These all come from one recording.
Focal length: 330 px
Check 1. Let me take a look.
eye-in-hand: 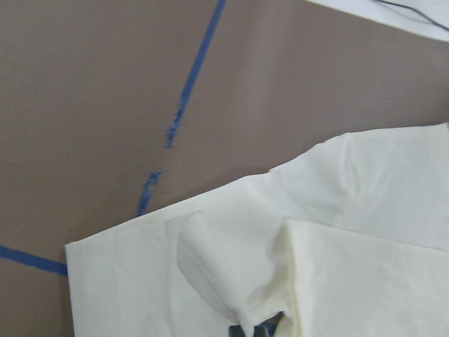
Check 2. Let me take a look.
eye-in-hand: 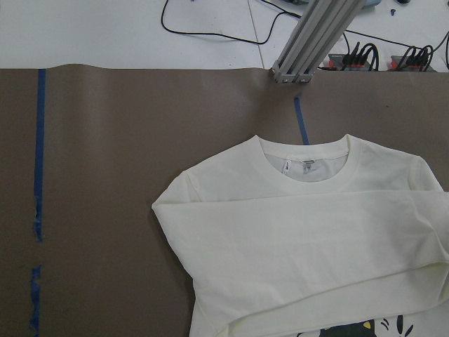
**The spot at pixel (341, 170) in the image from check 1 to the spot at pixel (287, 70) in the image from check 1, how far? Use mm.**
140 mm

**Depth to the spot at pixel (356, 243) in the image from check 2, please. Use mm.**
494 mm

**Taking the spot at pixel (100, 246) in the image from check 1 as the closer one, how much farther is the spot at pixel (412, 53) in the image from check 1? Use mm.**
121 mm

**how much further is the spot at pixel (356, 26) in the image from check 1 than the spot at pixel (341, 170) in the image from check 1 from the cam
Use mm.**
73 mm

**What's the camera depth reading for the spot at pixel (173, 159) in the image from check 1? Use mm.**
351 mm

